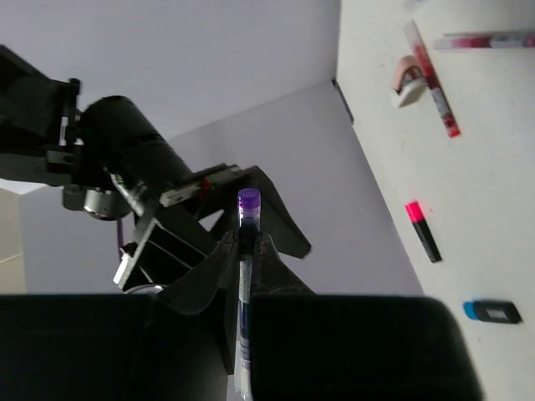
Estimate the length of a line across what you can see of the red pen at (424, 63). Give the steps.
Actual size ≈ 14.2 cm
Edges: (408, 24), (456, 136)
Size in the image = √((456 - 408)² + (136 - 24)²) = 122 px
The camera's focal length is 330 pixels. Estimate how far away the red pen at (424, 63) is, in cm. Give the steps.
Depth = focal length · actual size / size in the image = 330 · 14.2 / 122 = 38.4 cm
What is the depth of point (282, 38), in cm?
69.2
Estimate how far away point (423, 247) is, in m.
0.55
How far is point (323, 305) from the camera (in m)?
0.03
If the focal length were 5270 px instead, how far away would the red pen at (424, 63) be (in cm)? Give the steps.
Depth = focal length · actual size / size in the image = 5270 · 14.2 / 122 = 613.4 cm
